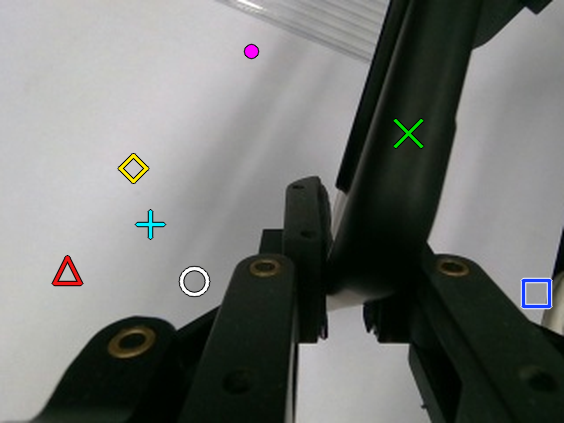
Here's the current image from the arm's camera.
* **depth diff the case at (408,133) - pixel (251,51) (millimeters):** -217
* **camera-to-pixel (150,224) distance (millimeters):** 240
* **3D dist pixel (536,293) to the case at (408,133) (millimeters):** 229
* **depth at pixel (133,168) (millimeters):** 251
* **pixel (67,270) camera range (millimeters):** 230
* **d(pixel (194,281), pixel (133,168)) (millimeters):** 83
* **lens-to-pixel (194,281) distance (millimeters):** 230
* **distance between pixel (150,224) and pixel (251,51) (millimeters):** 143
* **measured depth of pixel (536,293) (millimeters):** 232
